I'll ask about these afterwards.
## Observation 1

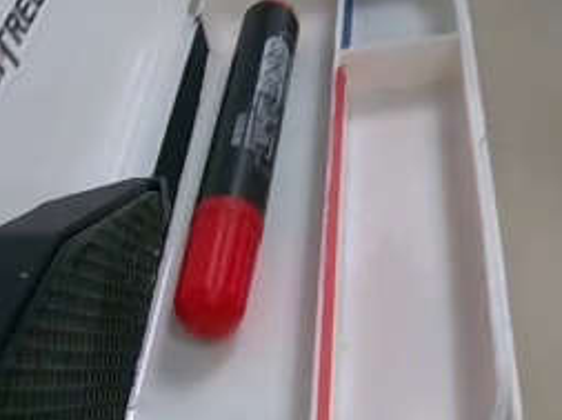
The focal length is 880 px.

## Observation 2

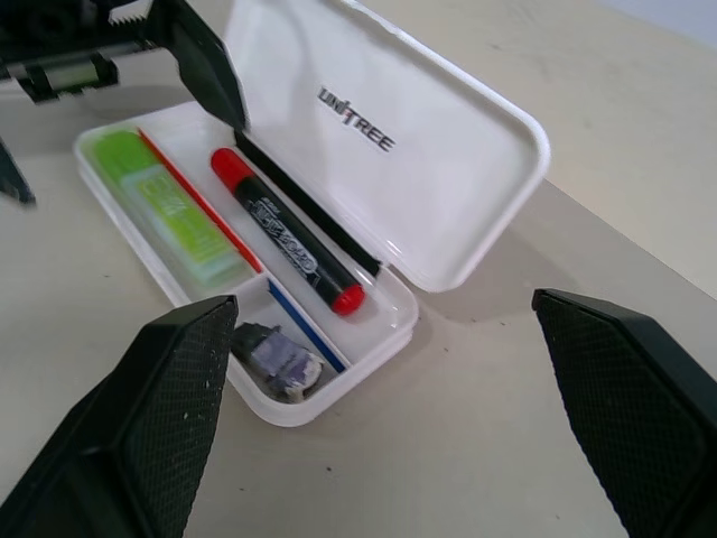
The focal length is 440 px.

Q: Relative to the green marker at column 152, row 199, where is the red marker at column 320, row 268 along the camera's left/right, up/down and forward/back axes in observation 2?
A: right by 8.4 cm, down by 3.5 cm, back by 1.1 cm
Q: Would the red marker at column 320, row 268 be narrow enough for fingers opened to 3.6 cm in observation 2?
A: yes
